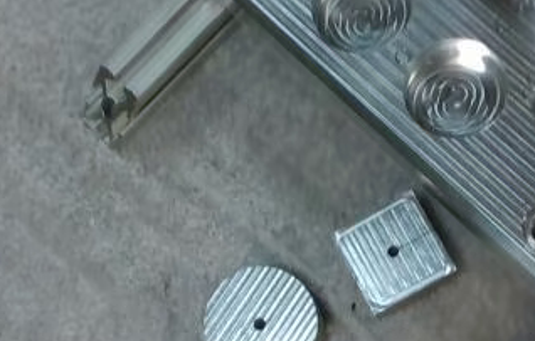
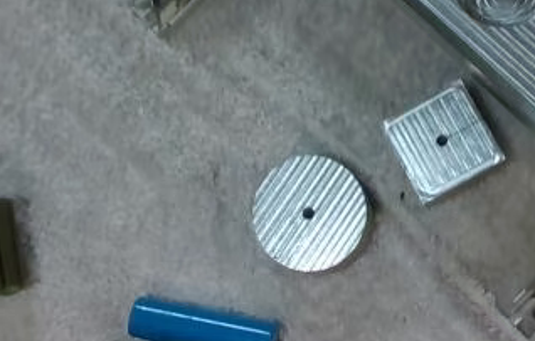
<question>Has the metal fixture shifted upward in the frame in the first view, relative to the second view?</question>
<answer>no</answer>
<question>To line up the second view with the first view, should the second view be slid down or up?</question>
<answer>down</answer>
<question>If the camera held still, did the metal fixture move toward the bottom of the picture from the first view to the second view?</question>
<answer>no</answer>
